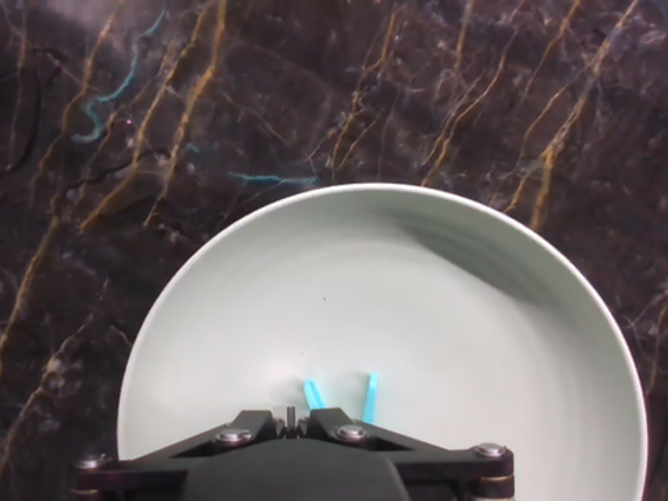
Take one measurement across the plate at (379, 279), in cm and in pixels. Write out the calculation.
Real span ≈ 17.4 cm
Edges: (151, 310), (630, 359)
Span in pixels = sqrt((630 - 151)^2 + (359 - 310)^2) = 481 px
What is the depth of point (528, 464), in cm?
25.4
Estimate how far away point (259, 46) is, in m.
0.26
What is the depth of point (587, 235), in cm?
25.0
